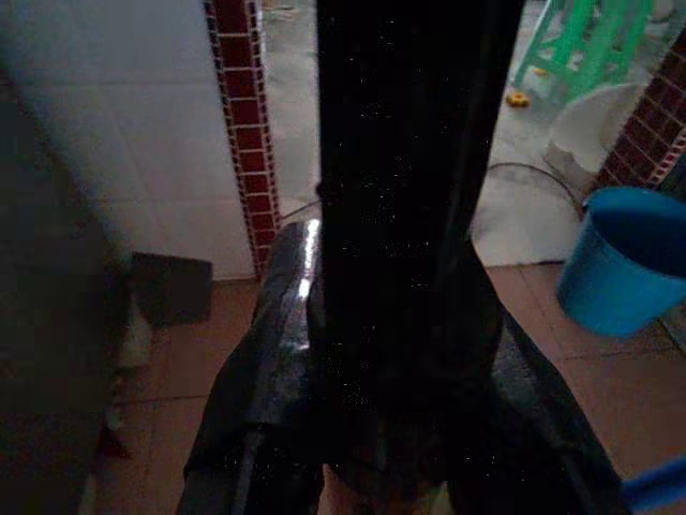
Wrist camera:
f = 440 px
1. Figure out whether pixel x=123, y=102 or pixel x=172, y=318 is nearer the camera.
pixel x=123, y=102
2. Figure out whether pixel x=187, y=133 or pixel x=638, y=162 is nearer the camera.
pixel x=187, y=133
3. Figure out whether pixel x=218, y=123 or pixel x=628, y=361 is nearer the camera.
pixel x=218, y=123
